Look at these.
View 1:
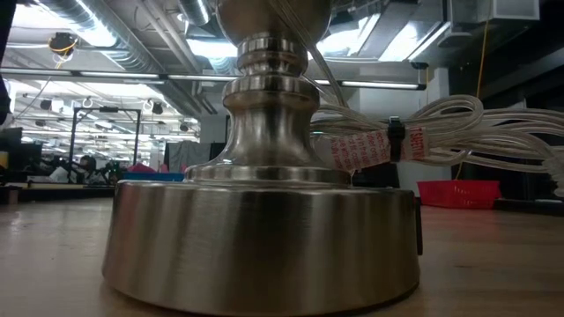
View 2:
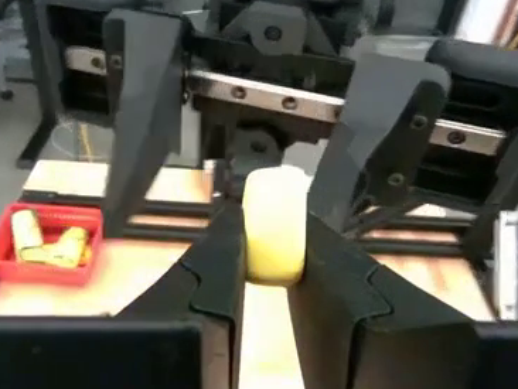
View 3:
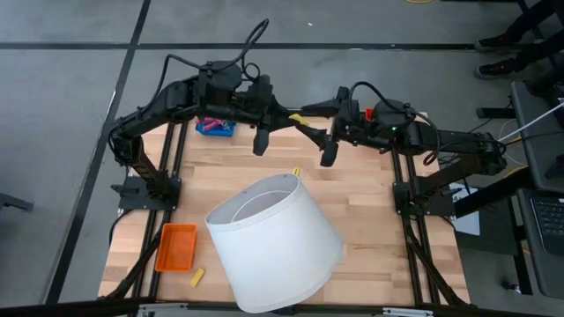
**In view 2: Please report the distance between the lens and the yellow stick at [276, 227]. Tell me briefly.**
It's roughly 88 mm from the lens.

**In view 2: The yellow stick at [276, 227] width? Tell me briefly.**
12 mm wide.

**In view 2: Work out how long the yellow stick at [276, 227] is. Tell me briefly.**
Looks like 23 mm.

